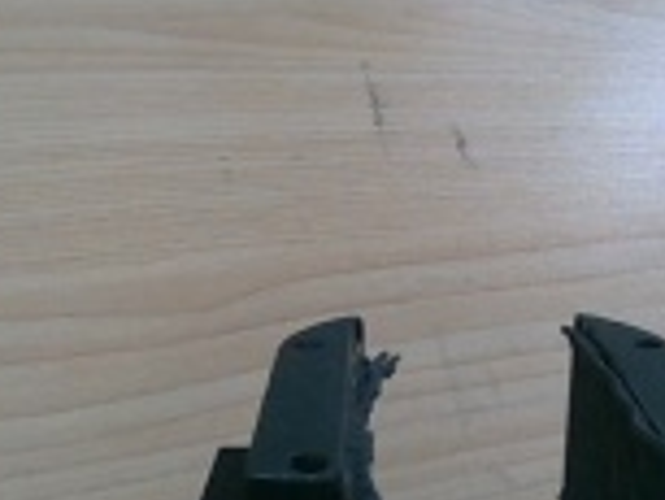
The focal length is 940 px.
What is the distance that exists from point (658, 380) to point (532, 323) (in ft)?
0.41

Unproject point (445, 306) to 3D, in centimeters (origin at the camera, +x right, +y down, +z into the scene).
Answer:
(2.6, 1.3, 21.3)

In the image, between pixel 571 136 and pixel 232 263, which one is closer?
pixel 232 263

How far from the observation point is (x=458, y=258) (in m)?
0.22

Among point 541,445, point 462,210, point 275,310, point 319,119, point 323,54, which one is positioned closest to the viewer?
point 541,445

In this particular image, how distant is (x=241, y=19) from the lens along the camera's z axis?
0.29 m

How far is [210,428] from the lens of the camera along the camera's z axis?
18.7 cm

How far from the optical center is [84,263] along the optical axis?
216mm

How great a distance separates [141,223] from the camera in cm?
22.6

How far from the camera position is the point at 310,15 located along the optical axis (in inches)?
11.50

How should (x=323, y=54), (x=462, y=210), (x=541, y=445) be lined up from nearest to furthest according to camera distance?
(x=541, y=445) < (x=462, y=210) < (x=323, y=54)

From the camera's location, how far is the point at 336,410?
3.33 inches

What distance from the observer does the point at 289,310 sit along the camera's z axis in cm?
21.0

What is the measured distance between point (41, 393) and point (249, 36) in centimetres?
13.3

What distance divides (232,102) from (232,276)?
0.06 metres

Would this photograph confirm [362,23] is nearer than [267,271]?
No

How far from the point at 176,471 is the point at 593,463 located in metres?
0.11

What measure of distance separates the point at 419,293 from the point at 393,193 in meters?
0.03

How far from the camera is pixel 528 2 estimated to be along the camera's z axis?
0.30 m

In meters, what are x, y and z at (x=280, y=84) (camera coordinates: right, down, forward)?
(-0.014, -0.045, 0.267)

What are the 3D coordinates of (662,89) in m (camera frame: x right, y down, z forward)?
(0.097, -0.046, 0.277)

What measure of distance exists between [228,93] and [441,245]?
77 millimetres

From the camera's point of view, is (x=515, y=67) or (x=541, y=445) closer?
(x=541, y=445)
